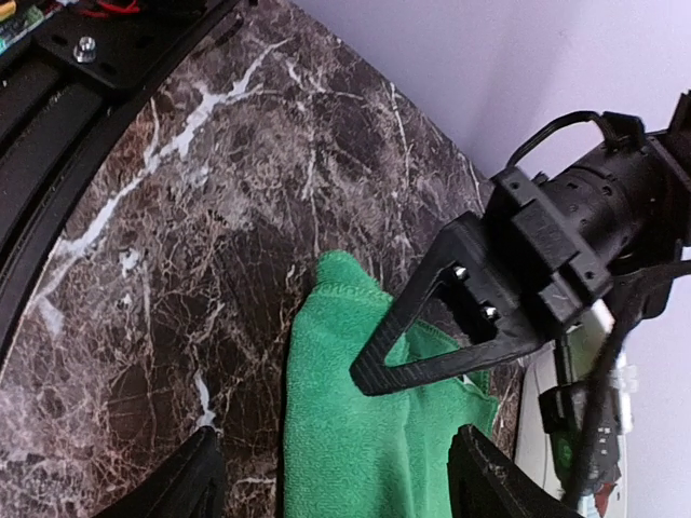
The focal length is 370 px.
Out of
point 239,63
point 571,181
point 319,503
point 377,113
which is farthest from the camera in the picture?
point 377,113

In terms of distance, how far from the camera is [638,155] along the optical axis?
148 mm

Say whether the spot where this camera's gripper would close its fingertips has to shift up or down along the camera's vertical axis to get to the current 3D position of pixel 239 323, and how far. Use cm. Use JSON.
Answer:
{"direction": "up", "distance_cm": 2.3}

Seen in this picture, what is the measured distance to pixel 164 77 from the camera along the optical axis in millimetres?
183

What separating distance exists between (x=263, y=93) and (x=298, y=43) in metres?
0.100

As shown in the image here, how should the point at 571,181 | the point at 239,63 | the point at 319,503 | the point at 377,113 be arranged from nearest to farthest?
1. the point at 319,503
2. the point at 571,181
3. the point at 239,63
4. the point at 377,113

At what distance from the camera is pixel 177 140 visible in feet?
0.579

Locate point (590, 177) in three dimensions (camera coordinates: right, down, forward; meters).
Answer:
(0.125, -0.040, 0.149)

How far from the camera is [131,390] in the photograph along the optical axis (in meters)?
0.121

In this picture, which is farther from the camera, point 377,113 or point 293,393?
point 377,113

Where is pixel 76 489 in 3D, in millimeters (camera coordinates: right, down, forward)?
(-92, 81, 91)

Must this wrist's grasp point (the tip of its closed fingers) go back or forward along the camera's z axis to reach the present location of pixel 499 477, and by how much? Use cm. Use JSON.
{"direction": "back", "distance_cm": 2.9}

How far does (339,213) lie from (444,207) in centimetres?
16.0

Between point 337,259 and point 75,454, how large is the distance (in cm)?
14.2

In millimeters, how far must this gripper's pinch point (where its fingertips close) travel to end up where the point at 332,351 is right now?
64

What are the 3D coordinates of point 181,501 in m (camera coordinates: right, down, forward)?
(-0.032, 0.051, 0.062)

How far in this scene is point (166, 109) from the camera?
6.99 inches

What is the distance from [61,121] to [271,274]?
0.133 meters

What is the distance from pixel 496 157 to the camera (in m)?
0.537

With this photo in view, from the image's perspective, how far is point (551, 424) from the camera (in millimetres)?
144

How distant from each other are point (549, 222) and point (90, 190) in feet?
0.619

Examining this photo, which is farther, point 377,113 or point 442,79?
point 442,79

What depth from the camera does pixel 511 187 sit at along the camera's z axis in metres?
0.130

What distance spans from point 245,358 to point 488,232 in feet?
0.397

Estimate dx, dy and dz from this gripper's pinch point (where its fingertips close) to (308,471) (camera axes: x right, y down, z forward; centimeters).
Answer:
(-1.2, 3.4, 4.0)

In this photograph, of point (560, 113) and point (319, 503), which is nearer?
point (319, 503)

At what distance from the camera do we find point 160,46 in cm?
17.7
